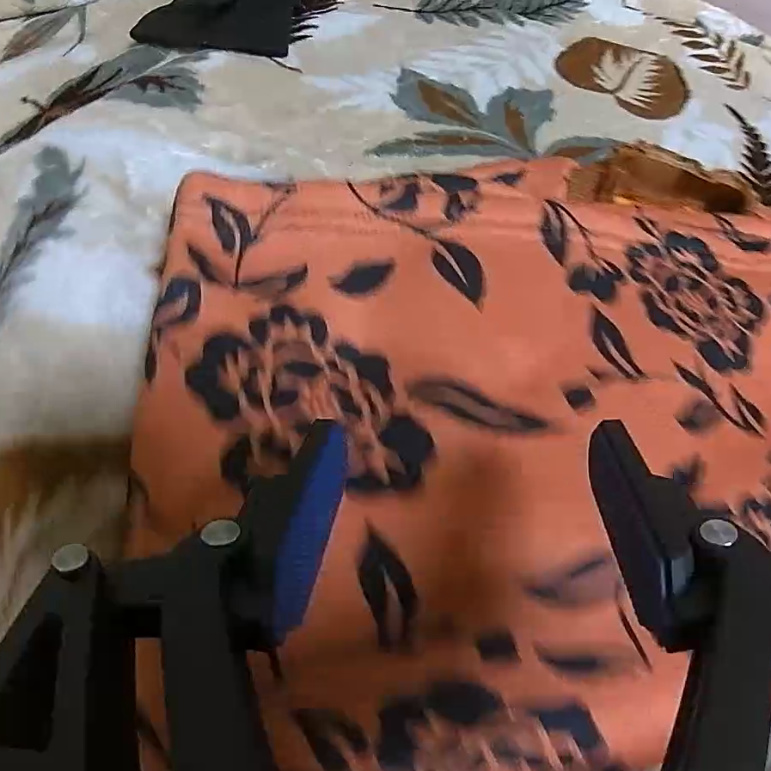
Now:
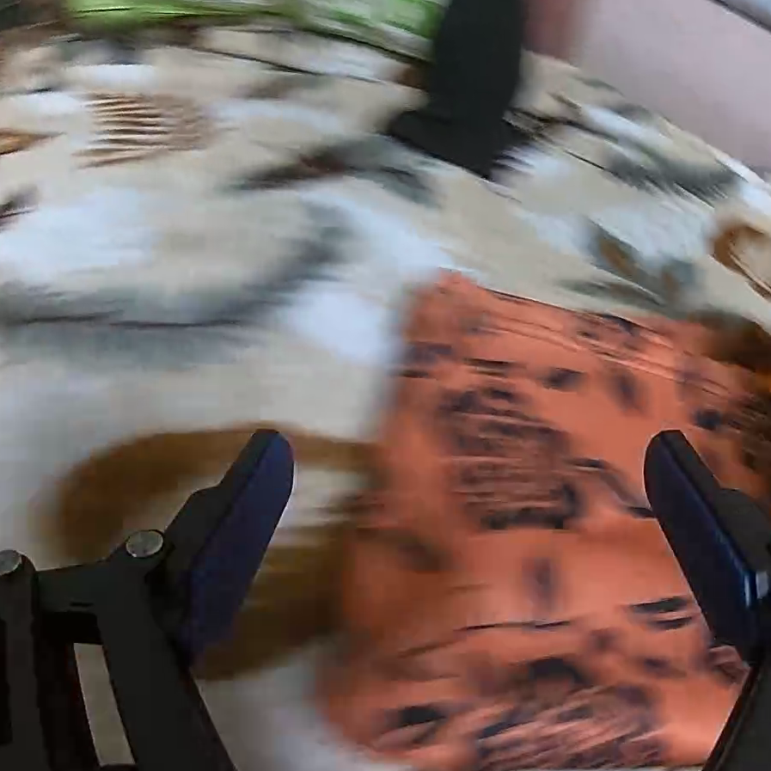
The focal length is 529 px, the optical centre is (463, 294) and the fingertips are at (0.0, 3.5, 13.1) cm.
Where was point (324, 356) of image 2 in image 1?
[68, 334]
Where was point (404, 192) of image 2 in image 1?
[153, 99]
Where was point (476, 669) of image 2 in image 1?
[323, 728]
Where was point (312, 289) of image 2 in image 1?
[45, 253]
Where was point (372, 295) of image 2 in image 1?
[112, 236]
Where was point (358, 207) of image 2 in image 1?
[86, 135]
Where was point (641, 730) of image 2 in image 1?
[581, 752]
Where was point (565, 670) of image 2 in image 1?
[451, 704]
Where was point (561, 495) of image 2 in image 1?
[394, 444]
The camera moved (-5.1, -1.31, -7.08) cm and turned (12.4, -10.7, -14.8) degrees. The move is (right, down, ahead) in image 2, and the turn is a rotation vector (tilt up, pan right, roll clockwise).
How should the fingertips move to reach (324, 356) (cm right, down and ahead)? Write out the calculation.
Same point in image 1: (68, 334)
Lens distortion: too large to triangulate
Depth ≈ 24.3 cm
Right of the camera ≈ -6.6 cm
Down from the camera ≈ 2.9 cm
Offset = (right, down, depth) - fingertips = (-6.6, 2.9, 24.3) - (0.0, 3.5, 13.1) = (-6.6, -0.6, 11.2) cm
Is that point where the fingertips would close? no
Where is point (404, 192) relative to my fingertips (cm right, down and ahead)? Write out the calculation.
Same point in image 1: (153, 99)
Lens distortion: too large to triangulate
Depth ≈ 34.6 cm
Right of the camera ≈ -4.0 cm
Down from the camera ≈ -6.8 cm
Offset = (right, down, depth) - fingertips = (-4.0, -6.8, 34.6) - (0.0, 3.5, 13.1) = (-4.0, -10.3, 21.5) cm
Is that point where the fingertips would close? no
